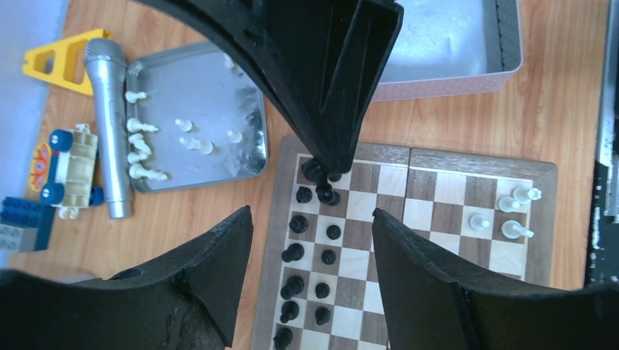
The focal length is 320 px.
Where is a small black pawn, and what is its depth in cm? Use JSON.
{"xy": [297, 225], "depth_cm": 33.9}
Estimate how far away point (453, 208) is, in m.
0.321
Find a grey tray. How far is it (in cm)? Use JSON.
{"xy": [203, 94], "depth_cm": 40.8}
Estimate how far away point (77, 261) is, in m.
0.417
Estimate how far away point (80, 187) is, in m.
0.392
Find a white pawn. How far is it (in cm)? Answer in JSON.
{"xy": [512, 230], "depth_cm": 30.4}
